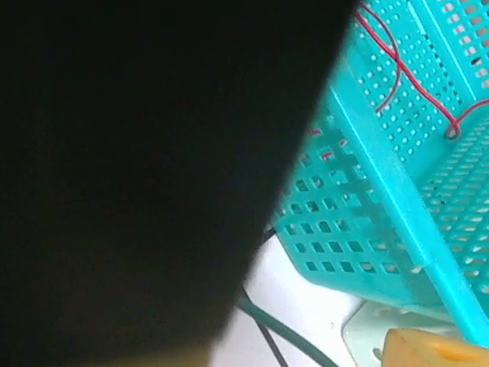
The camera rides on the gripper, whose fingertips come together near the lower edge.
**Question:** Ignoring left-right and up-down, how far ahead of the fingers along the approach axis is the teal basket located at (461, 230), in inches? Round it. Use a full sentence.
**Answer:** Depth-wise, along the approach, the teal basket located at (461, 230) lies in front of the fingers by 6in.

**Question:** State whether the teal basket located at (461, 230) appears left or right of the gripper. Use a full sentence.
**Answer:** Horizontally, the teal basket located at (461, 230) is offset from the gripper to the right.

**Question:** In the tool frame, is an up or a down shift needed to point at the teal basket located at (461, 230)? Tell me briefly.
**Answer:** Shift down.

